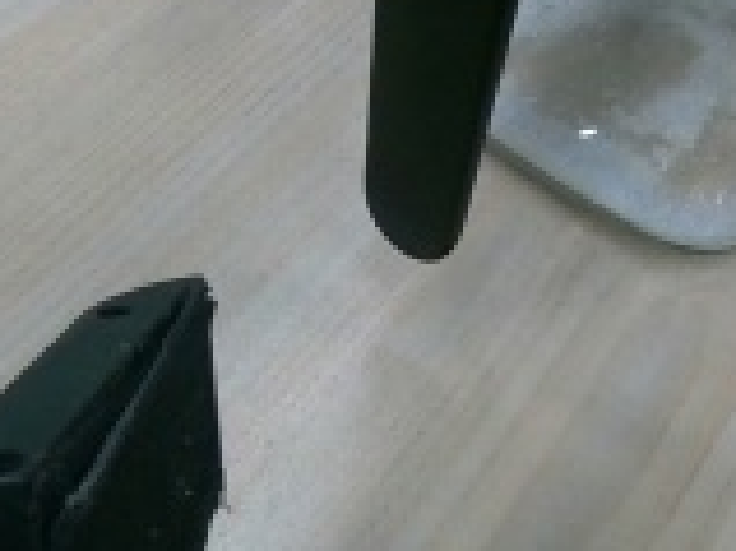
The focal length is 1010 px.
depth of the point at (20,118)
A. 18.0 cm
B. 9.2 cm
A
Tell me how far it is between the point at (414,16) and the container at (705,57).
A. 2.4 cm
B. 9.6 cm
C. 4.8 cm
D. 19.1 cm
B
What is the direct line distance between the point at (81,2) and the point at (539,307)?
A. 10.8 cm
B. 7.6 cm
C. 5.4 cm
A
Find the distance between the point at (20,118) and the point at (673,76).
A. 5.8 cm
B. 47.8 cm
C. 11.8 cm
D. 23.7 cm
C
The point at (492,530) to the point at (557,530), how far?
0.9 cm
Say how much deeper the container at (705,57) sits than the point at (492,530).
A. 10.4 cm
B. 5.0 cm
C. 7.2 cm
D. 14.9 cm
B
I'd like the distance from the camera to the point at (557,530).
A. 20.2 cm
B. 44.8 cm
C. 30.1 cm
D. 13.6 cm
D
